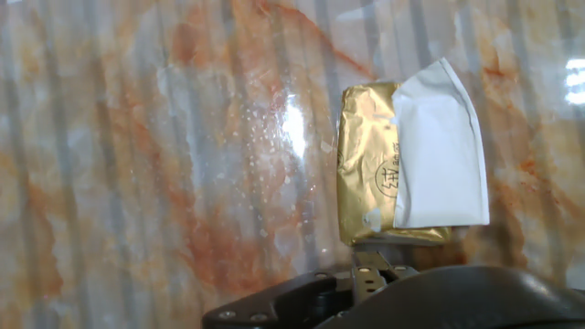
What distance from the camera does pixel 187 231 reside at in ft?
1.320

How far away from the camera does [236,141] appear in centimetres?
40.4

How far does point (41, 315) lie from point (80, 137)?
179mm

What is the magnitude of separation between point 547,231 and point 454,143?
151 mm

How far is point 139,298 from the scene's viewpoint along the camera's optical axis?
1.317ft

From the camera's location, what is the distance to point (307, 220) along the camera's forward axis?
1.306ft

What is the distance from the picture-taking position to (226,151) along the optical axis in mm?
404

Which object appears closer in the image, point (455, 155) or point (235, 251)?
point (455, 155)

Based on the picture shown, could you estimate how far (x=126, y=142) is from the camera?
1.339 ft

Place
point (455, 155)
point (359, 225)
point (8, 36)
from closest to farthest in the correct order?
1. point (455, 155)
2. point (359, 225)
3. point (8, 36)

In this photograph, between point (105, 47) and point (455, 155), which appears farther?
point (105, 47)

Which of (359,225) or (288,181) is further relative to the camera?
(288,181)

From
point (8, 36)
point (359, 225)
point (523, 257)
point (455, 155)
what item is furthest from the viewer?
point (8, 36)

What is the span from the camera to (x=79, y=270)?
1.329 ft

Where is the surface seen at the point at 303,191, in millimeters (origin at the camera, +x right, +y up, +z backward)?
(4, -24, -399)

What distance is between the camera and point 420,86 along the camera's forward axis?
1.092ft

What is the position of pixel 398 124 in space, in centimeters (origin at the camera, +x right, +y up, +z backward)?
(8.3, 3.5, -34.5)

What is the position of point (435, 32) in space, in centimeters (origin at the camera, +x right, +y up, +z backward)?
(13.2, 12.9, -39.9)

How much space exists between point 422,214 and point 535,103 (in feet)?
0.573

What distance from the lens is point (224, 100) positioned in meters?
0.406

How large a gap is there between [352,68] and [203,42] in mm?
149

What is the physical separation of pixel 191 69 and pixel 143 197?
0.440 ft

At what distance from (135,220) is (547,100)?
41.1cm
